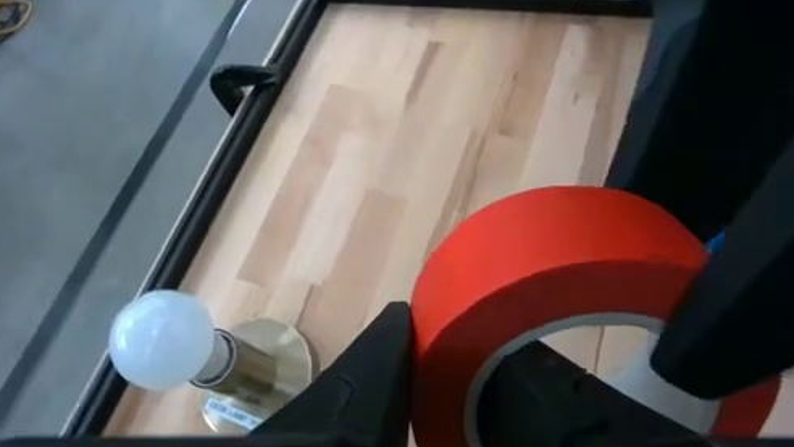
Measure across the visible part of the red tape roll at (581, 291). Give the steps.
Real size ≈ 5.6 cm
Edges: (415, 434), (632, 193)
Apparent size = √((632 - 415)² + (434 - 193)²) = 324 px
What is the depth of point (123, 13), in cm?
237.6
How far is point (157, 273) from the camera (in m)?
0.48
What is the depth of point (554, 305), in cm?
8.0
